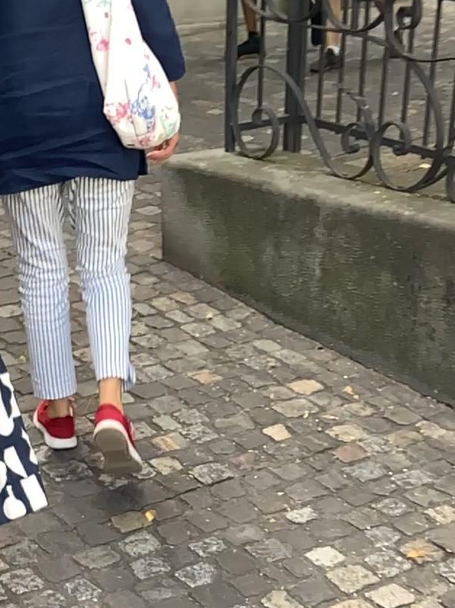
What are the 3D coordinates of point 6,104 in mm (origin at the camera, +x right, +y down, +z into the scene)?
(-516, -460, 2916)

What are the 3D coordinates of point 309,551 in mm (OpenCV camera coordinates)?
(195, 584, 2847)

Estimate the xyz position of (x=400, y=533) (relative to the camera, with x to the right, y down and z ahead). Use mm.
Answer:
(425, 560, 2940)

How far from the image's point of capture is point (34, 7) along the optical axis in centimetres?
283

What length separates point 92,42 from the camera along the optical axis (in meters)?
2.84

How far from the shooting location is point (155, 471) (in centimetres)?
319

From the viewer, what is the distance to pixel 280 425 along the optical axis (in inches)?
137

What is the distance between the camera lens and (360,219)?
3880mm

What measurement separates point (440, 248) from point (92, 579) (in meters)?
1.53

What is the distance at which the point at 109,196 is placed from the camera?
3.09 metres

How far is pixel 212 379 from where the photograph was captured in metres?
3.74

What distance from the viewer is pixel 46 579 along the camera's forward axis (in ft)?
8.78

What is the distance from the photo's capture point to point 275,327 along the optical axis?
4131 millimetres
